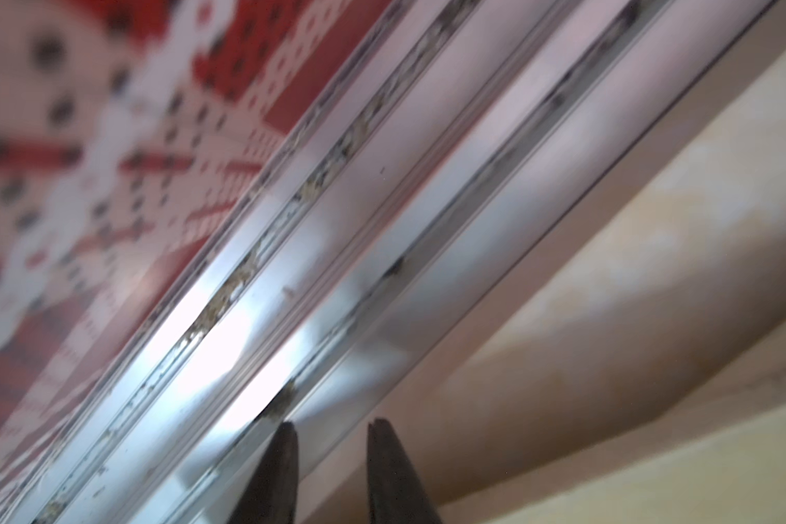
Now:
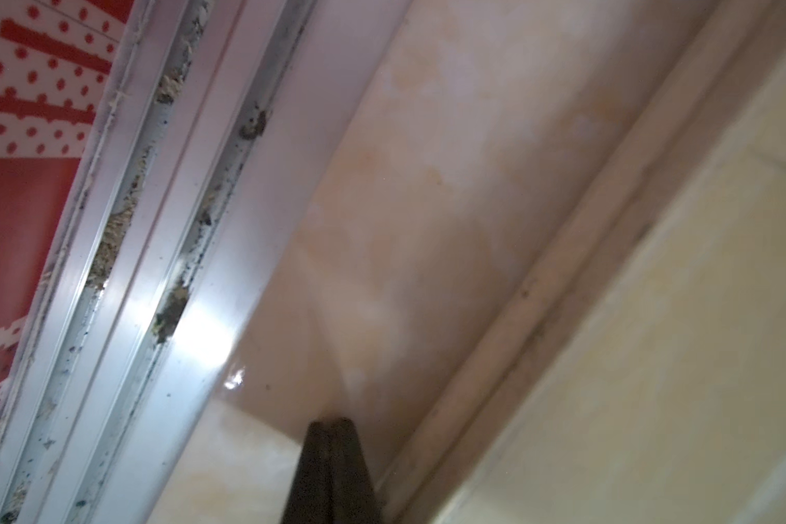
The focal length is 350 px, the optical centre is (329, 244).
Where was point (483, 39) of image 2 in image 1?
[623, 288]
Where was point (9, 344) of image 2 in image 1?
[95, 378]
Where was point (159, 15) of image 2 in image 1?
[316, 135]
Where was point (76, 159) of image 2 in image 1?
[209, 236]
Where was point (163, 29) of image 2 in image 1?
[315, 148]
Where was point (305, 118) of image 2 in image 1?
[450, 285]
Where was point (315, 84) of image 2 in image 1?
[465, 261]
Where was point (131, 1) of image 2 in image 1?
[298, 123]
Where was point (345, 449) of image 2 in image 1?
on the gripper
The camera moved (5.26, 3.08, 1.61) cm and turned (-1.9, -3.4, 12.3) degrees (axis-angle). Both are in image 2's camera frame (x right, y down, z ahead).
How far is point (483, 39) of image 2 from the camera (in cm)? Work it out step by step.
In image 1: (623, 288)
Lens distortion: small, but non-square pixels can throw off triangulation
Depth: about 7.4 cm
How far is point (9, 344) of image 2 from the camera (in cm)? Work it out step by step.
In image 1: (95, 378)
Lens distortion: small
Corrected for the turn = (95, 378) rotated by (1.9, 3.4, -12.3) degrees = (157, 403)
Disparity in x = 157 - 9 = 148 px
Pixels from centre = 157 - 329 = -172 px
Depth = (focal length * move right - pixels from centre * move ahead) / disparity = (350 * 5.26 - (-172) * 1.61) / 148 = (1841 - (-276.92)) / 148 = 2117.92 / 148 = 14.3 cm
